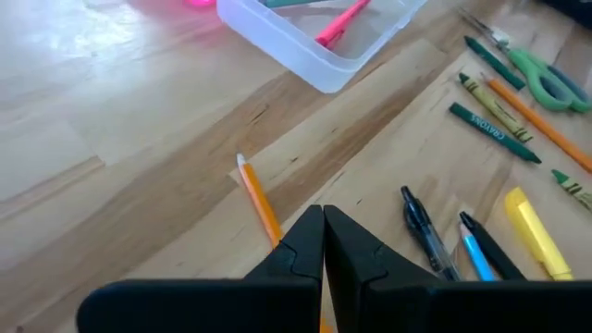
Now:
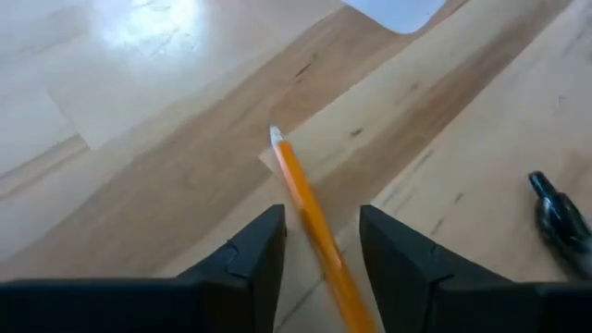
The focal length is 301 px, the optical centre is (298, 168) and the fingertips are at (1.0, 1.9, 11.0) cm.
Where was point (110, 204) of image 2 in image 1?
[124, 205]
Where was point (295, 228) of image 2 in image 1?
[253, 222]
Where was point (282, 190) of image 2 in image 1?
[245, 196]
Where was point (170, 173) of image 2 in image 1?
[167, 184]
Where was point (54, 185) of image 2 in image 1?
[80, 191]
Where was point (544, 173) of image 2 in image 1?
[408, 186]
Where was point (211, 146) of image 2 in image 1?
[196, 166]
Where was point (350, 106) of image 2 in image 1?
[290, 142]
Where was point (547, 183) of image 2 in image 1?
[409, 193]
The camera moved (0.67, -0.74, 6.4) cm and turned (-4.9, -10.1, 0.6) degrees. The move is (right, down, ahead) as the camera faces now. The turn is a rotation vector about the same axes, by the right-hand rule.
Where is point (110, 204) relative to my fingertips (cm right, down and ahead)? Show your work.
Match in image 1: (124, 205)
Lens distortion: small
With the camera's turn undone = (124, 205) rotated by (4.9, 10.1, -0.6) degrees = (190, 179)
Parallax in x = 190 − 110 = 80 px
Pixels from centre = 190 − 298 = -108 px
Depth = (focal length × move right − pixels from centre × move ahead) ÷ parallax = (301 × 0.67 − (-108) × 6.4) ÷ 80 = (201.67 − (-691.2)) ÷ 80 = 892.87 ÷ 80 = 11.2 cm
Right of the camera = (x − centre x) × depth ÷ focal length = (110 − 298) × 11.2 ÷ 301 = -7.0 cm
Down from the camera = (y − centre y) × depth ÷ focal length = (204 − 168) × 11.2 ÷ 301 = 1.3 cm
Offset = (right, down, depth) − fingertips = (-7.0, 1.3, 11.2) − (1.0, 1.9, 11.0) = (-8.0, -0.6, 0.2) cm
Would the fingertips close on that exact spot? no
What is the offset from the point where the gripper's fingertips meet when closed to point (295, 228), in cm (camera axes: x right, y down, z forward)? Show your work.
Match in image 1: (253, 222)
Lens distortion: small
With the camera's turn undone = (253, 222) rotated by (4.9, 10.1, -0.6) degrees = (307, 195)
Parallax in y = 195 − 228 = -33 px
Pixels from centre = 195 − 168 = 27 px
Depth = (focal length × move down − pixels from centre × move ahead) ÷ parallax = (301 × (-0.74) − 27 × 6.4) ÷ (-33) = (-222.74 − 172.8) ÷ (-33) = -395.54 ÷ (-33) = 12.0 cm
Right of the camera = (x − centre x) × depth ÷ focal length = (295 − 298) × 12.0 ÷ 301 = -0.1 cm
Down from the camera = (y − centre y) × depth ÷ focal length = (228 − 168) × 12.0 ÷ 301 = 2.4 cm
Offset = (right, down, depth) − fingertips = (-0.1, 2.4, 12.0) − (1.0, 1.9, 11.0) = (-1.1, 0.5, 1.0) cm
Would the fingertips close on that exact spot? maybe
